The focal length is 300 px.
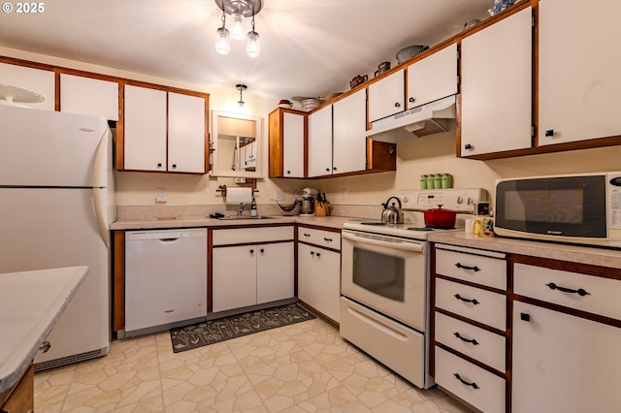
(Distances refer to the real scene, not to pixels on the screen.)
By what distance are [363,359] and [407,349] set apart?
1.42 ft

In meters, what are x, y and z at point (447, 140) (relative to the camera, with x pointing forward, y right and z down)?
(2.30, 1.05, -0.51)

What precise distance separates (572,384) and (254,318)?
2247 millimetres

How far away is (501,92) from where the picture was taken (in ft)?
5.42

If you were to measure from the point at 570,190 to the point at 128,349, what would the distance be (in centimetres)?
289

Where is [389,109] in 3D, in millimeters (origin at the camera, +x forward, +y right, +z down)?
(2373, 627, -774)

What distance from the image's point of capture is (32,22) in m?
2.09

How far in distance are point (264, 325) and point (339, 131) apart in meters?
1.94

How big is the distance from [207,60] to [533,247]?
274cm

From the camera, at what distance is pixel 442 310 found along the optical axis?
64.6 inches

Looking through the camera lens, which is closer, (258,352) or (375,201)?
(258,352)

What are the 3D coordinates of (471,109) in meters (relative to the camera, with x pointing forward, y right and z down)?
(1.81, 0.97, -0.59)

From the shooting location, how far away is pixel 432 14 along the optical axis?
6.59 ft

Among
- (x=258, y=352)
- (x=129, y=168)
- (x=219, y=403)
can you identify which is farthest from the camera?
(x=129, y=168)

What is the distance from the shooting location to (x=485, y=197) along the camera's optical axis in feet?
6.65

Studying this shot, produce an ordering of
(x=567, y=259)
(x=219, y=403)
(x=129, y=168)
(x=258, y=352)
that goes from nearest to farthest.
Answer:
(x=567, y=259) → (x=219, y=403) → (x=258, y=352) → (x=129, y=168)

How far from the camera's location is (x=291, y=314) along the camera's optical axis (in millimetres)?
2850

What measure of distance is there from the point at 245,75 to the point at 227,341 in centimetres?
244

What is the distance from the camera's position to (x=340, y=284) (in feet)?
7.97

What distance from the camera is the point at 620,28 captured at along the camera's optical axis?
4.02 feet

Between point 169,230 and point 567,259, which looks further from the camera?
point 169,230

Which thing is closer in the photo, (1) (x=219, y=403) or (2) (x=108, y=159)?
(1) (x=219, y=403)

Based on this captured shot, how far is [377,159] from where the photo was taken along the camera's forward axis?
263 cm
